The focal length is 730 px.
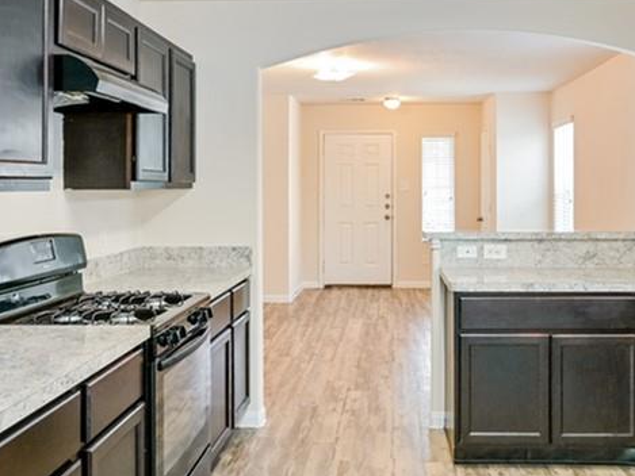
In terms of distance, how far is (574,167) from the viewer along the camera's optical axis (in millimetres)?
7682

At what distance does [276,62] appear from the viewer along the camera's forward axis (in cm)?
430

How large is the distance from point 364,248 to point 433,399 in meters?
6.15

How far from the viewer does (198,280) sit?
12.2 feet

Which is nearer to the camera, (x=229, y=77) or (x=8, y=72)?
(x=8, y=72)

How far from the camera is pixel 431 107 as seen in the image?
10053mm

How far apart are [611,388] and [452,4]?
7.37ft

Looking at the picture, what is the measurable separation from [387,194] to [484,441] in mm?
6929

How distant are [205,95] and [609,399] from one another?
2.76m

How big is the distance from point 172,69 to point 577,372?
252 cm

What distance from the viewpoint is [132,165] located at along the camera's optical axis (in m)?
3.40

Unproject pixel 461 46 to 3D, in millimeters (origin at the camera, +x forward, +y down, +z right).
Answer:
(6166, -1612, 1213)

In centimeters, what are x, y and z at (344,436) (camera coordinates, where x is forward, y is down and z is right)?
(407, 111, 15)

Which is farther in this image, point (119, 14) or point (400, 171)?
point (400, 171)

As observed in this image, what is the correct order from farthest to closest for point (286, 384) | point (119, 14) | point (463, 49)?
point (463, 49)
point (286, 384)
point (119, 14)

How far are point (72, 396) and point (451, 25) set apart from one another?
3.05 m

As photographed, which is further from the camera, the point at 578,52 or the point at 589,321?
the point at 578,52

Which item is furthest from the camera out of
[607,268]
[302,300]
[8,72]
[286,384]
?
[302,300]

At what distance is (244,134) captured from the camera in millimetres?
4318

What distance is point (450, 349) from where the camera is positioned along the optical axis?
12.5ft

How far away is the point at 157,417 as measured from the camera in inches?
98.5

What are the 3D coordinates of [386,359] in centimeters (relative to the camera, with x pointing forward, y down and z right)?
(596, 99, 57)

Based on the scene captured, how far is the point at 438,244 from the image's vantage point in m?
4.07
